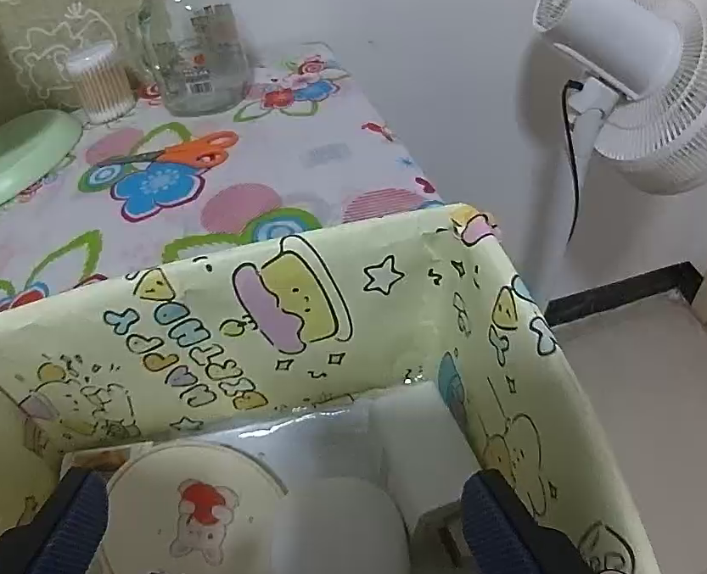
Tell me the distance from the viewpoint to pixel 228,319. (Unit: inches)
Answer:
6.6 inches
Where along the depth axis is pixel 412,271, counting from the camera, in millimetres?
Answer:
172 millimetres
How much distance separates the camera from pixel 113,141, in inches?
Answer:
17.3 inches
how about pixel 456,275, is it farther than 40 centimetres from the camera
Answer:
no
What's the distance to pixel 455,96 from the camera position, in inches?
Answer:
26.3 inches
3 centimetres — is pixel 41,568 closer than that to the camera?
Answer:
no
